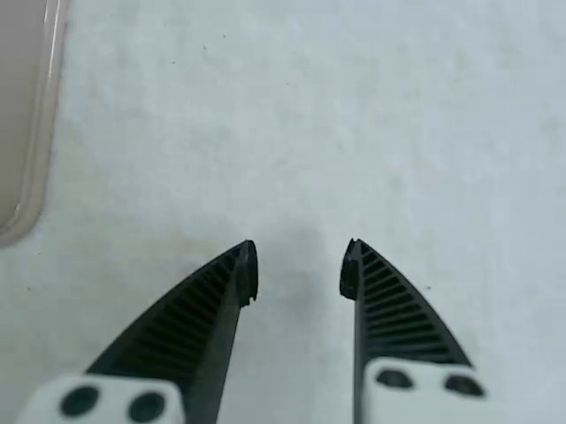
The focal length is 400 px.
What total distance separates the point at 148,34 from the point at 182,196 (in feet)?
0.285

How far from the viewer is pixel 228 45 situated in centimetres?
21.5

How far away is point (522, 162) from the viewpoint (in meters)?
0.232

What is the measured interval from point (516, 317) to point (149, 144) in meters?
0.221

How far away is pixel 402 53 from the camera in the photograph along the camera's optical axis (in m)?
0.232

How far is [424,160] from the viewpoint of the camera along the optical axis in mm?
227

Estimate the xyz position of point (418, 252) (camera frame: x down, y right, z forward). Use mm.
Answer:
(22, 70, 221)

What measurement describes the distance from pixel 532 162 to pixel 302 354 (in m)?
0.172

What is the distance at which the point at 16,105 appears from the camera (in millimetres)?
177

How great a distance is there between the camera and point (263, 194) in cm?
21.4

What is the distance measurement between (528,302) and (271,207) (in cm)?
15.4

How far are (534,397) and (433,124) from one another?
162 mm

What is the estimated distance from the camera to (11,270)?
0.601 ft

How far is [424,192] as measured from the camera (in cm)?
22.5

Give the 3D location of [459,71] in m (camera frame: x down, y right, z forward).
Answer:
(-0.083, 0.098, 0.235)

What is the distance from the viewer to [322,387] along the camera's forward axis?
0.207 meters

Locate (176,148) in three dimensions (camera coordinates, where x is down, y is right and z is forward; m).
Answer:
(-0.033, -0.061, 0.210)

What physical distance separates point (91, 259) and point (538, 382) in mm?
246
